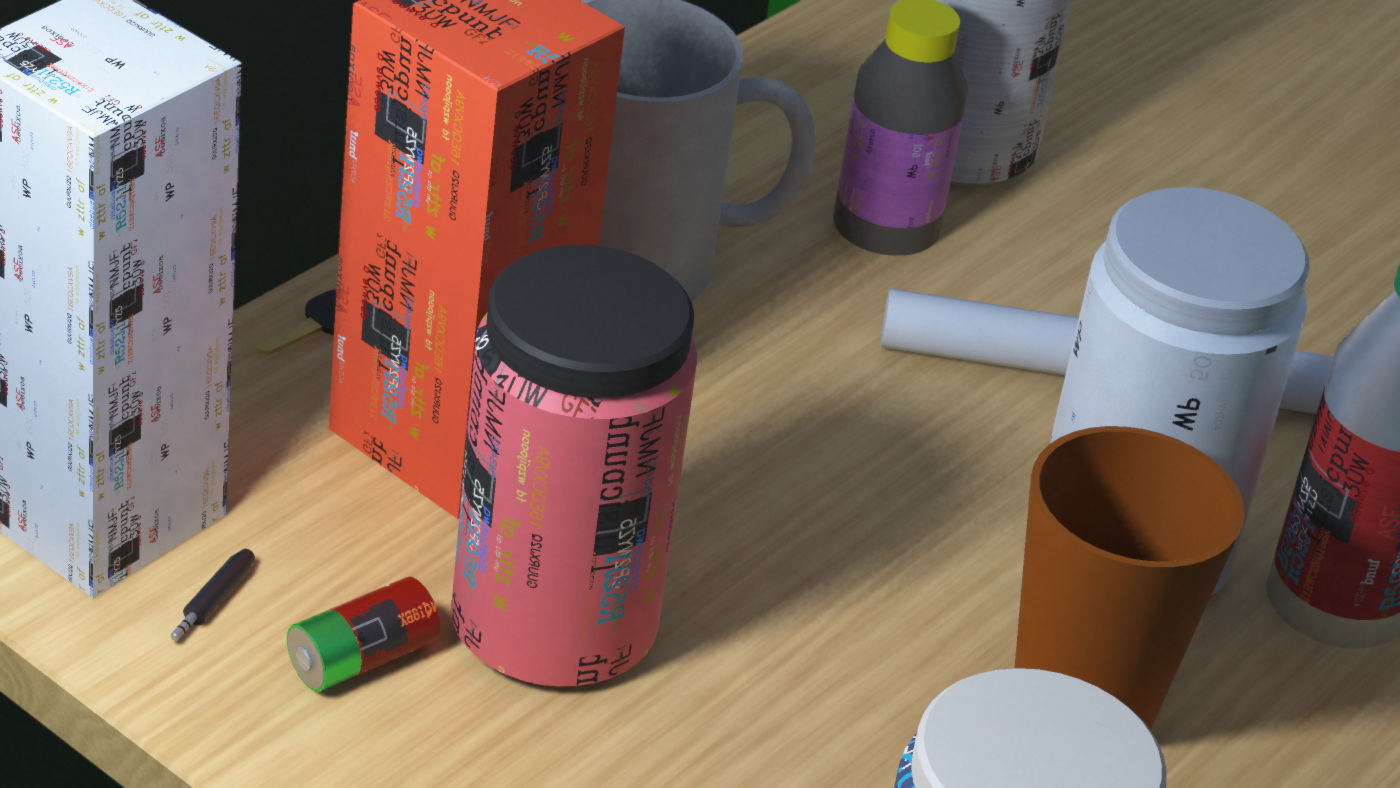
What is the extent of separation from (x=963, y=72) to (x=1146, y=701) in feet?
1.173

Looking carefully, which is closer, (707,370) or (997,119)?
(707,370)

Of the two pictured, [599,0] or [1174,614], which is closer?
[1174,614]

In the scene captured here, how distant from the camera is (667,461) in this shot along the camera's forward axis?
45.63 inches

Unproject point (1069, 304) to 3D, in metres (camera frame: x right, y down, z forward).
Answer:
(0.160, -0.039, 1.434)

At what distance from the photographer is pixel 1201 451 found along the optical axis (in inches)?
48.25

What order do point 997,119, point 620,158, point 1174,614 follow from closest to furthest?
point 1174,614
point 620,158
point 997,119

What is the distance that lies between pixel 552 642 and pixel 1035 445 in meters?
0.260

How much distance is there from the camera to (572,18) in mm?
1195

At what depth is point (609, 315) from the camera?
44.85 inches

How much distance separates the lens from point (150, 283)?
3.790 feet

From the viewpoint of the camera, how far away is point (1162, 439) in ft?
3.937

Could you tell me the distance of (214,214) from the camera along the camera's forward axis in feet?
3.824

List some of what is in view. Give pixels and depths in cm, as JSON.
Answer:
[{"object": "jar", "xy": [572, 464], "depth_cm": 113.9}, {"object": "plug", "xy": [215, 591], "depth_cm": 121.9}]

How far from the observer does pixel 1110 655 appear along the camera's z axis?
1177mm

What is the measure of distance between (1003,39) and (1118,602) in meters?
0.362

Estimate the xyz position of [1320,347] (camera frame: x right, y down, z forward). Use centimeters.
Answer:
(26.8, -2.0, 143.0)

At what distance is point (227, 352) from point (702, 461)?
0.210 meters
